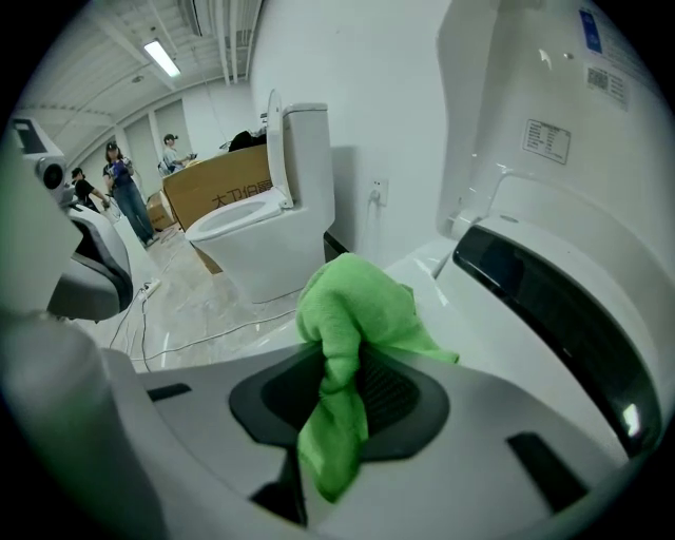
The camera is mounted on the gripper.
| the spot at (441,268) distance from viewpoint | 0.128 meters |
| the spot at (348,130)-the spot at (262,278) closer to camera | the spot at (348,130) |
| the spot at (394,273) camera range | 0.146 meters |
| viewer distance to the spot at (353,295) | 0.103 meters |
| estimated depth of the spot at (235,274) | 0.568 meters |
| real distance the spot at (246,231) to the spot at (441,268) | 0.530 meters |
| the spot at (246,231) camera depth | 0.464 meters |
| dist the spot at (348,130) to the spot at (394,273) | 0.588 meters |
